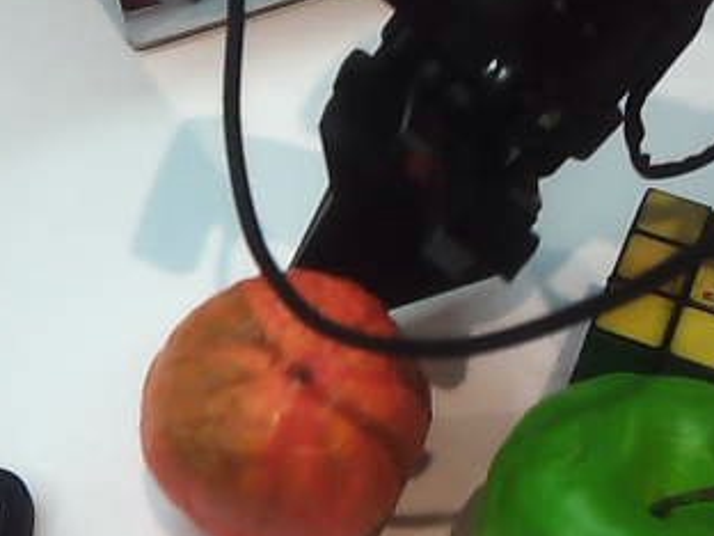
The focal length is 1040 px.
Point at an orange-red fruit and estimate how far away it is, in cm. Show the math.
Location: (282, 431)
Edges: (154, 364), (397, 497)
Size in the image = sqrt((397 - 154)**2 + (497 - 364)**2) = 277 px
True size ~ 6.9 cm
Distance from the camera = focal length * true size / size in the image = 1040 * 6.9 / 277 = 25.9 cm
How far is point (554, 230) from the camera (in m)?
0.36
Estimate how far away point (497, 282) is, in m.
0.35
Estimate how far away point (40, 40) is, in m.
0.42
